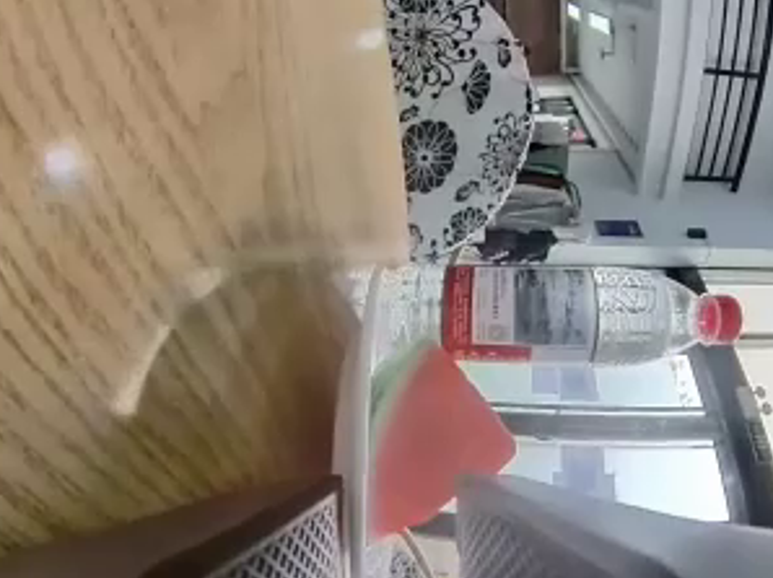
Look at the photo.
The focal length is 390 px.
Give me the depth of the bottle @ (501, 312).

21 cm

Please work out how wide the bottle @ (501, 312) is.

5 cm

